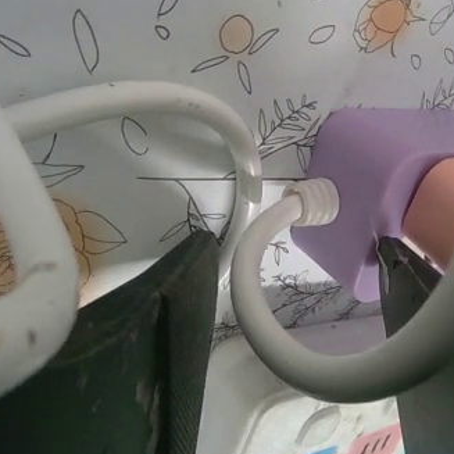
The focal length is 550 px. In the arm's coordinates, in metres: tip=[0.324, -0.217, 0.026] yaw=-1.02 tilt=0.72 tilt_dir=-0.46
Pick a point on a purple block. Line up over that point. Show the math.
Purple block: pixel (375, 153)
Where the gripper would land: (263, 217)
Gap right in the image ≈ 0.022 m
Gap up in the image ≈ 0.023 m
Image right, in the arm's axes = (cos(yaw), sin(yaw)) = (cos(-1.02), sin(-1.02)) = (0.523, -0.852)
Image up, in the arm's axes = (-sin(yaw), cos(yaw)) = (0.852, 0.523)
Move = gap right × image right + gap up × image up = 0.022 × (0.523, -0.852) + 0.023 × (0.852, 0.523) = (0.031, -0.007) m
Goal = tip + move = (0.324, -0.217) + (0.031, -0.007) = (0.355, -0.224) m
Length of the move = √(0.031² + (-0.007)²) = 0.032 m
Lined up before the move (within 0.02 m)? 0.032 ≥ 0.02, so no
